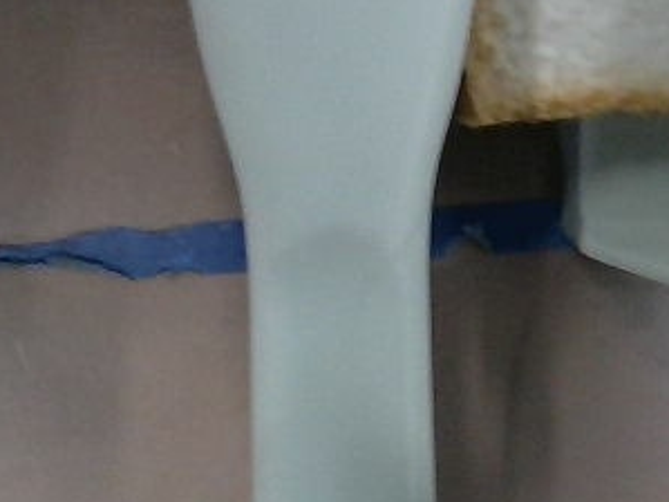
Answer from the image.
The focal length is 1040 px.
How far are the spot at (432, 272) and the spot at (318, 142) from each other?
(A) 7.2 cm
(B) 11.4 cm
(A) 7.2 cm

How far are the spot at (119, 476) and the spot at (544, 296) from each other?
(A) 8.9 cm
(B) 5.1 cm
(A) 8.9 cm

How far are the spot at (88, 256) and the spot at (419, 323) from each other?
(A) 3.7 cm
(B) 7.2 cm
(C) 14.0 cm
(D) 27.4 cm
(B) 7.2 cm

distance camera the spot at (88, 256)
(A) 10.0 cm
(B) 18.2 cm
(B) 18.2 cm

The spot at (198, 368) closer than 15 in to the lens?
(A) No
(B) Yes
(B) Yes

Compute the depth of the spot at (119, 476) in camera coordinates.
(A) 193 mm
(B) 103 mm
(A) 193 mm

